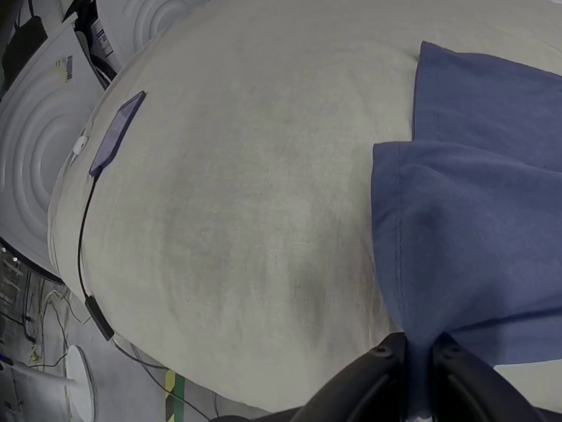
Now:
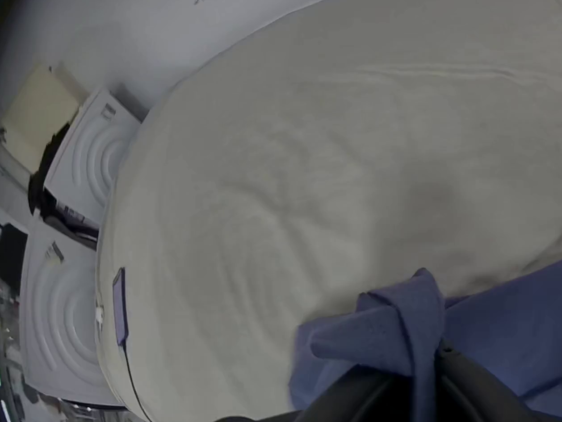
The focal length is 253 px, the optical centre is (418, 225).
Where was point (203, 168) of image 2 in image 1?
[364, 27]
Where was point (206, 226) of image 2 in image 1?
[377, 64]
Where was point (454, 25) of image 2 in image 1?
out of view
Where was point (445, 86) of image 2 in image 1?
out of view
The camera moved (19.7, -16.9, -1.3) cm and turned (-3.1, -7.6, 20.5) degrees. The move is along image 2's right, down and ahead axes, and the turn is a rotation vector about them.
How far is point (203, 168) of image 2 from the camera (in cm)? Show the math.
In image 1: (364, 27)
Lens distortion: too large to triangulate
Depth ~ 29.5 cm
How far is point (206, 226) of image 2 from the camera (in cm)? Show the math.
In image 1: (377, 64)
Lens distortion: too large to triangulate
Depth ~ 25.1 cm
